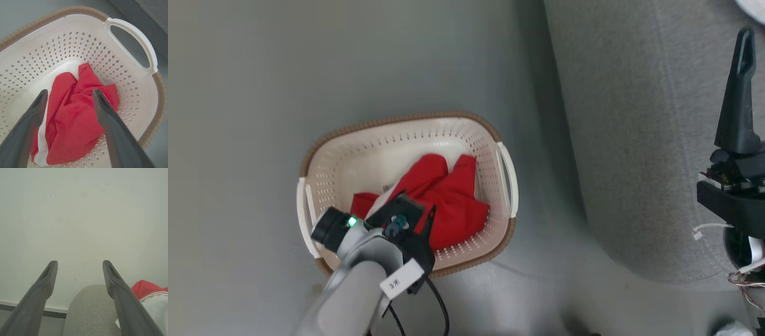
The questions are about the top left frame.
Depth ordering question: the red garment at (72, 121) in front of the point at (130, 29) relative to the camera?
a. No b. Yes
a
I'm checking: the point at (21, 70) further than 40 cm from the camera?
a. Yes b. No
b
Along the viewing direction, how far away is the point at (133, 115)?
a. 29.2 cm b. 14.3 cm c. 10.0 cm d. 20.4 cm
d
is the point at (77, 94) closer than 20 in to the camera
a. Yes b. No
a
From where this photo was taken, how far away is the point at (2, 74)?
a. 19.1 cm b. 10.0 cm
a
